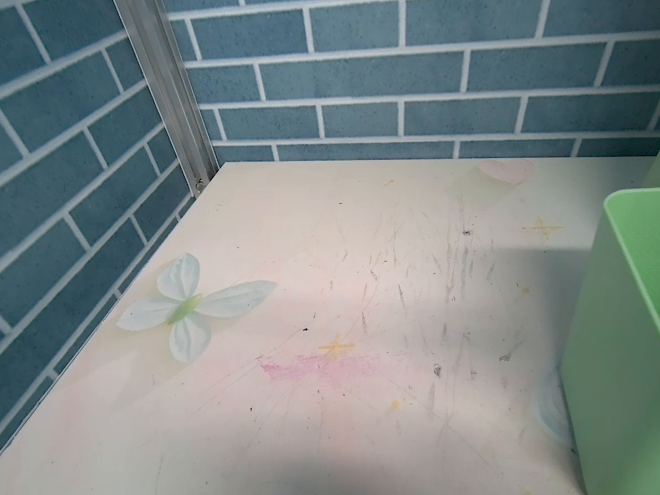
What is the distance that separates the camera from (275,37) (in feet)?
1.40

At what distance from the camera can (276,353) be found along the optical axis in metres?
0.25

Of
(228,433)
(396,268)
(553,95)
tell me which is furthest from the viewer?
(553,95)

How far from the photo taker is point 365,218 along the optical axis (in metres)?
0.36

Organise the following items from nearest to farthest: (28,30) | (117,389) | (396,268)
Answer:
(117,389) < (396,268) < (28,30)

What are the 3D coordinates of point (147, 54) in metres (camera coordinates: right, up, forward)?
(-0.192, 0.186, 0.436)

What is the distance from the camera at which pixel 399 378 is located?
0.22 meters

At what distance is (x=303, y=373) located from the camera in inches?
9.17

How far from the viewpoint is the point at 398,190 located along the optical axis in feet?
1.26

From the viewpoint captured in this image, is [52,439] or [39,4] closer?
[52,439]

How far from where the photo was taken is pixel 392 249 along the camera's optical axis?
1.030 feet

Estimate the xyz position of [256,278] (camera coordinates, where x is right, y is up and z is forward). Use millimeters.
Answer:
(-61, -27, 314)

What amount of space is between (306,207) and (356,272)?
11.3 cm

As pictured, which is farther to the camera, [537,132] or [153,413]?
[537,132]

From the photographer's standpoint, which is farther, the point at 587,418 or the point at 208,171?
the point at 208,171

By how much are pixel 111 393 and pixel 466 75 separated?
0.41 meters

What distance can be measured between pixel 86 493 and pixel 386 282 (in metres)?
0.22

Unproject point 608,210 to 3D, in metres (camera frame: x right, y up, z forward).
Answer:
(0.112, 0.013, 0.147)

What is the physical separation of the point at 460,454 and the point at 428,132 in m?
0.35

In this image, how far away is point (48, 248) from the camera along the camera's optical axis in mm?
330

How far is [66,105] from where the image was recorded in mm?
353

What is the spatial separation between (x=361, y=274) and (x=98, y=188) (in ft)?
0.89
